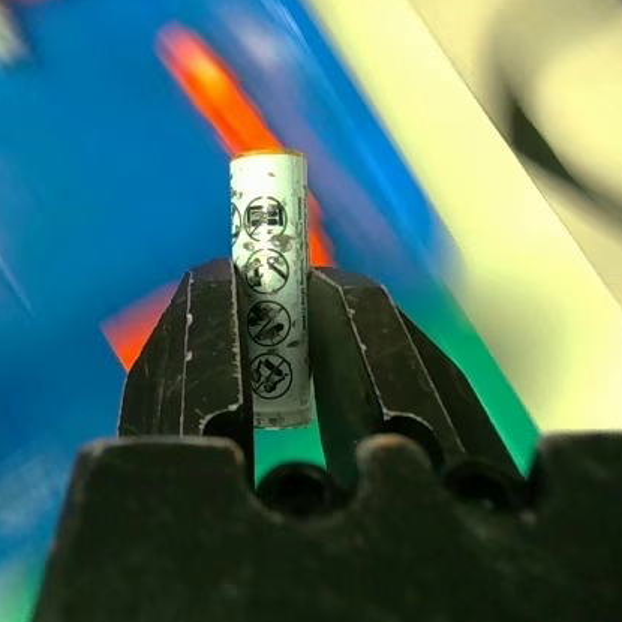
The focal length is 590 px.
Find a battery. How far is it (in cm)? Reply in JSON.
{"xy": [269, 179], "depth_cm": 10.5}
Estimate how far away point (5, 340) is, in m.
0.186
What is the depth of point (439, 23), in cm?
23.3
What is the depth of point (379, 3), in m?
0.228
